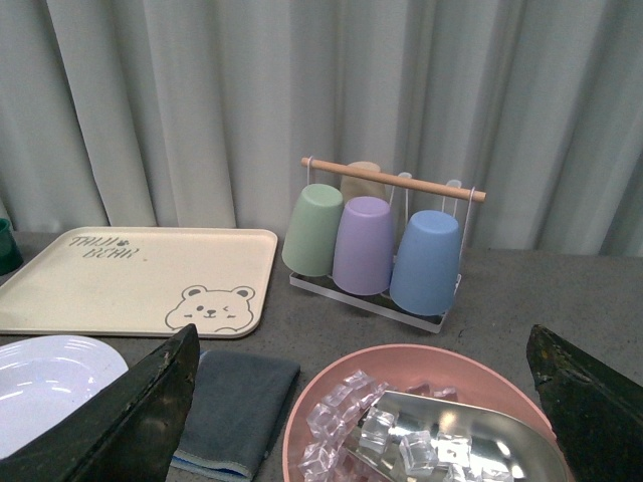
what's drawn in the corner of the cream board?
It has a simple line drawing of a bear's face.
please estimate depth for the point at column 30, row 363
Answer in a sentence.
The distance from the camera to the point at column 30, row 363 is 44.6 centimeters.
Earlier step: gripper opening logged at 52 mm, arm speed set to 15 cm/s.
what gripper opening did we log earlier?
52 mm
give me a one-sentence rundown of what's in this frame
A dark tabletop in front of a pale curtain holds a rack of pastel cups, a cream board, a white plate, a dark folded cloth, and a pink round container with clear ice-like cubes and a shiny metal object, with dark gripper fingers at the edges.
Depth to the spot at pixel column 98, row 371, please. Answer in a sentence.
The camera's distance to the spot at pixel column 98, row 371 comes out to 43.1 centimeters.
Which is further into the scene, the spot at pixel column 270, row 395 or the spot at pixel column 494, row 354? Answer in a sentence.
For the spot at pixel column 270, row 395 versus the spot at pixel column 494, row 354, the deeper object is the spot at pixel column 494, row 354.
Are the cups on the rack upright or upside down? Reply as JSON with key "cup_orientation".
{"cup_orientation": "upside down"}
